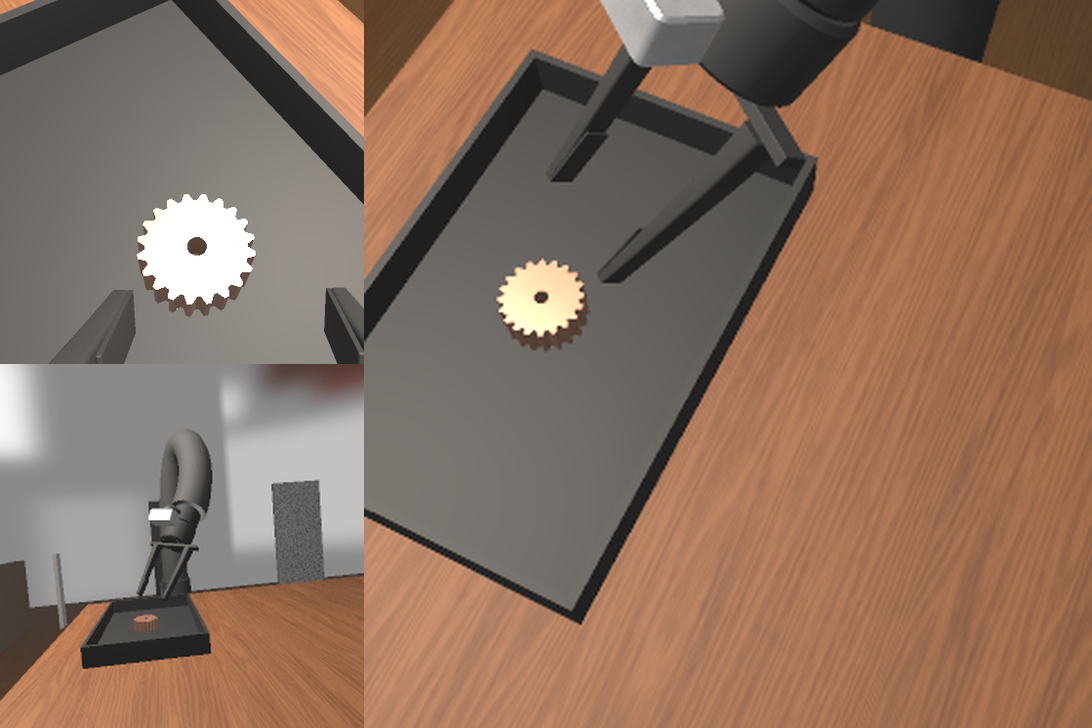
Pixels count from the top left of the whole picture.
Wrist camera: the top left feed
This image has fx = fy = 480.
What's the distance from my viewpoint to the tray at <65, 196>? Answer: 0.199 m
Report the depth value at the gear at <190, 270>. Answer: 0.166 m
I want the depth gap: how far behind the point at <47, 299> is the point at <325, 35>? Answer: 0.072 m
Which is the far one, the point at <8, 56> or the point at <254, 314>? Answer: the point at <8, 56>
